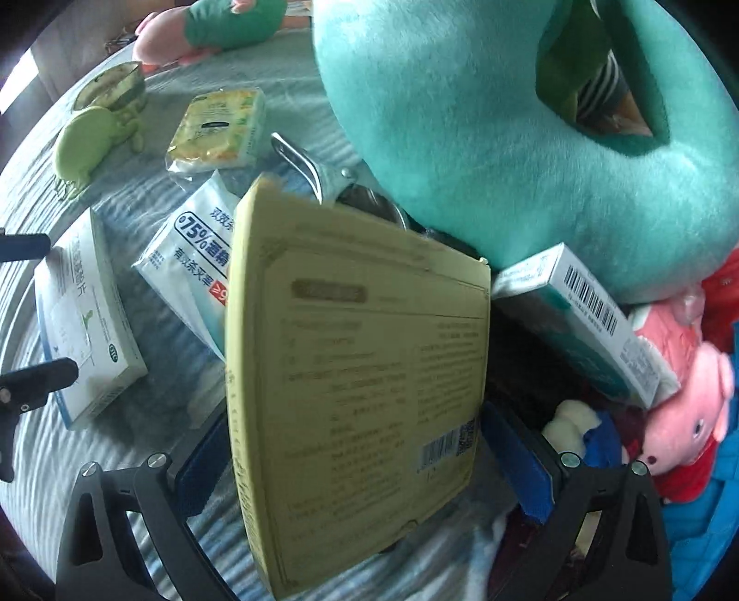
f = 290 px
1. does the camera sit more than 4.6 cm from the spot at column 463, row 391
Yep.
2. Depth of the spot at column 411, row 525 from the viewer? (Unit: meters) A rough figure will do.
0.08 m.
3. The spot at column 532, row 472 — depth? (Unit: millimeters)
66 mm.
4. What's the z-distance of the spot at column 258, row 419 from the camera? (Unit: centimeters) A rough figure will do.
5 cm.
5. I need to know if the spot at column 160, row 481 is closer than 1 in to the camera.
Nope.
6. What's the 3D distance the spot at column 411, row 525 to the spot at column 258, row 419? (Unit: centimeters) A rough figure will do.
7 cm.
